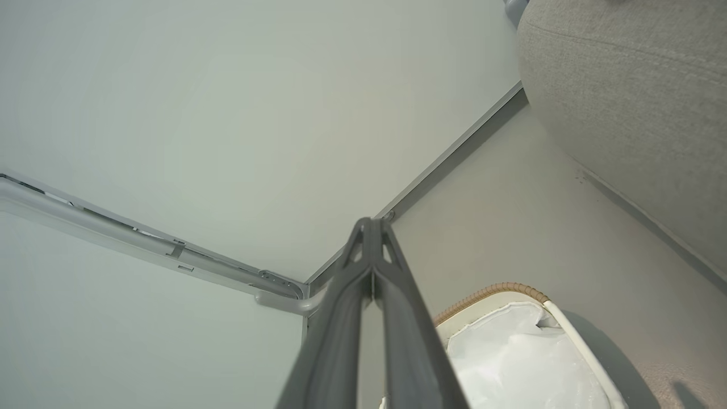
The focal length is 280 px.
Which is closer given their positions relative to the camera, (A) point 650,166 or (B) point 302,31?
(A) point 650,166

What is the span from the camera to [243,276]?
0.76m

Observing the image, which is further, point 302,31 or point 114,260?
point 114,260

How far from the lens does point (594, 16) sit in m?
0.20

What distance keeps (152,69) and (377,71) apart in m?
0.42

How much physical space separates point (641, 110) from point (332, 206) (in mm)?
617

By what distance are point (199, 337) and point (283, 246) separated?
29.6 cm

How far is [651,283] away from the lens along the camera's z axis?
320mm

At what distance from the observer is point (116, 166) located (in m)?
0.59

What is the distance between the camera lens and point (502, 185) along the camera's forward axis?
0.57m

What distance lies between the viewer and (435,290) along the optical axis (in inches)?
22.96

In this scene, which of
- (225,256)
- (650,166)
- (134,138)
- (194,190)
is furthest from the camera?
(225,256)

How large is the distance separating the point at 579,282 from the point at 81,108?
0.91 metres

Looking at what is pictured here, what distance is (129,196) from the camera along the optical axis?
25.05 inches

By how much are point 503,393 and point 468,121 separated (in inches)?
20.15

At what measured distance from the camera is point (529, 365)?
358mm

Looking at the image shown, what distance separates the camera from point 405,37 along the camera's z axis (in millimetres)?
510

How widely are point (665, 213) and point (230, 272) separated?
32.71 inches

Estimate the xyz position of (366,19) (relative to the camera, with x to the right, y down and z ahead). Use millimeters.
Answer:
(5, -328, 488)

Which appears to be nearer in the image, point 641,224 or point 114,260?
point 641,224

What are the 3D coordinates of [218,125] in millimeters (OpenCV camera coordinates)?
(-301, -160, 570)

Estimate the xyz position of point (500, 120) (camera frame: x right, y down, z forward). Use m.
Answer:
(0.324, -0.196, 0.650)

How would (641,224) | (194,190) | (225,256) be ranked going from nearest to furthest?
(641,224), (194,190), (225,256)
